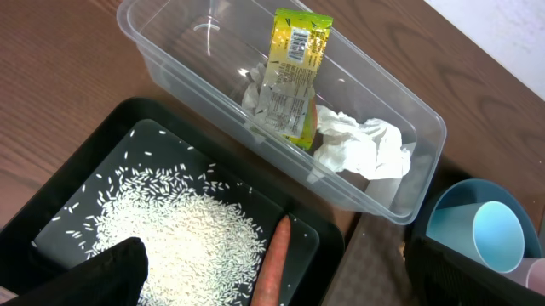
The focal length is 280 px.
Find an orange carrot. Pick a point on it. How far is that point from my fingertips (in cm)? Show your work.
Where the fingertips would meet: pixel (271, 251), depth ≈ 9.5 cm
Orange carrot: pixel (267, 275), depth ≈ 28.4 cm
Ahead = object depth − fingertip depth = 28.4 − 9.5 = 18.9 cm
Right of the fingertips ≈ -0.6 cm
Down from the fingertips ≈ 9.3 cm
Distance = √(ahead² + right² + down²) = √(18.9² + (-0.6)² + 9.3²) = 21.1 cm
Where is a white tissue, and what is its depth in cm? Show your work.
Location: (360, 149)
Opposite edges: (323, 137), (410, 157)
Size in pixels = √((410 − 323)² + (157 − 137)²) = 89 px
Physical size ≈ 9.8 cm
Depth = focal length × physical size / size in pixels = 280 × 9.8 / 89 = 30.8 cm
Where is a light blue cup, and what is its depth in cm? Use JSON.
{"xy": [458, 232], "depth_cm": 31.2}
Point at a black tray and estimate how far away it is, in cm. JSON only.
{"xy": [31, 264], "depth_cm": 24.2}
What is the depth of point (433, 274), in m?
0.077
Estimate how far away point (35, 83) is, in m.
0.272
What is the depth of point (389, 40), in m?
0.430
